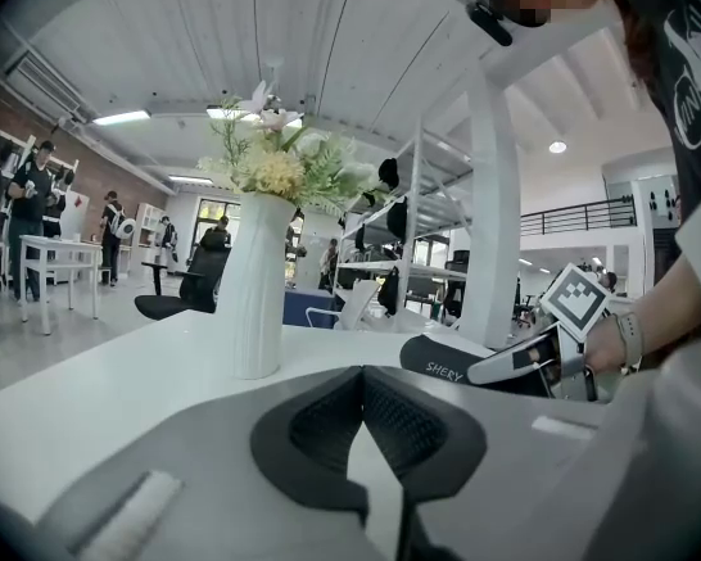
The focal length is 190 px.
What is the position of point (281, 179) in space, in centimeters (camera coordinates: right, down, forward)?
(-7.9, -11.5, 20.0)

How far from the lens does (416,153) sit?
1034 mm

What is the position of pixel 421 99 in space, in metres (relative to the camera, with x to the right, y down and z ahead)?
(0.784, -2.074, 1.615)

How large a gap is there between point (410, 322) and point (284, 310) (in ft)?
3.718

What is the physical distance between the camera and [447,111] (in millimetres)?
1454

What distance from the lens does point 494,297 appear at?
920mm

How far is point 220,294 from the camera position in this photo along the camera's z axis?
0.761 feet

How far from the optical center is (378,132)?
2370mm

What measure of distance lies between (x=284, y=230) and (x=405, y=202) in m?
0.999

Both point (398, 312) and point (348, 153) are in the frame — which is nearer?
point (348, 153)

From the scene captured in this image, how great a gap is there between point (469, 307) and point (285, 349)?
1097 mm

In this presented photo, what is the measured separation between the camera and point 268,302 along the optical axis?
244 mm

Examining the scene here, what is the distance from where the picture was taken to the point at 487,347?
930mm

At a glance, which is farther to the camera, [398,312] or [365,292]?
[365,292]

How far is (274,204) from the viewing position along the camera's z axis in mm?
226

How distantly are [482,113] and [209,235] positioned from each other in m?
2.603

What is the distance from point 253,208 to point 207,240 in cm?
196.1

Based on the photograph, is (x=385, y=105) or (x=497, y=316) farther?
(x=385, y=105)

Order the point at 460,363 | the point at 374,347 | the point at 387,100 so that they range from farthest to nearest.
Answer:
the point at 387,100
the point at 374,347
the point at 460,363

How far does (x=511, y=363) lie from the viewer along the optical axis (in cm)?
16.0

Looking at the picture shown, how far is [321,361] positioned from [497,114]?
1.825 meters

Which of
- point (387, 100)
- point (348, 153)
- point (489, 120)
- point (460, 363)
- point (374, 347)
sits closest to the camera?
point (460, 363)

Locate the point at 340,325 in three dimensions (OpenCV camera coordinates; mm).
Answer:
(-84, 384, 1632)
